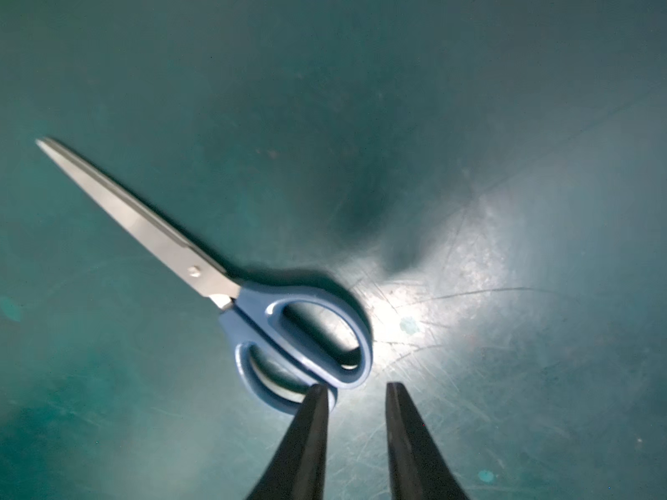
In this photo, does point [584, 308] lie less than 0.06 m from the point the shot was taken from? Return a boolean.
False
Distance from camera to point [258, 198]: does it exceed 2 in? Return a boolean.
True
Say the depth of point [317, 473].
70 mm
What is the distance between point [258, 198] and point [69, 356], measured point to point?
144 mm
